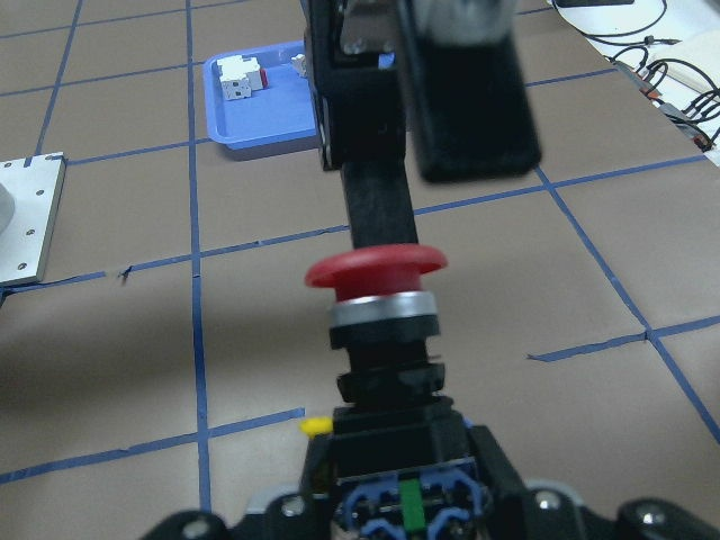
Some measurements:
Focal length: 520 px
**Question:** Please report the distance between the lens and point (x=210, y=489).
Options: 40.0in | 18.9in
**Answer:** 18.9in

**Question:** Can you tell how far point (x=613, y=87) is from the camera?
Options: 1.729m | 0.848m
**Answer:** 0.848m

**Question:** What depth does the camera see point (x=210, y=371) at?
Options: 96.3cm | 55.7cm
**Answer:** 55.7cm

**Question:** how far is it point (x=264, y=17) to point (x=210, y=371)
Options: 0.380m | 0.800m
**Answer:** 0.800m

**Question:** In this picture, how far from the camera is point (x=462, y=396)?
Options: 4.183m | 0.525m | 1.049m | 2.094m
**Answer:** 0.525m

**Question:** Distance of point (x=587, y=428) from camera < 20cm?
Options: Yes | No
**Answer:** No

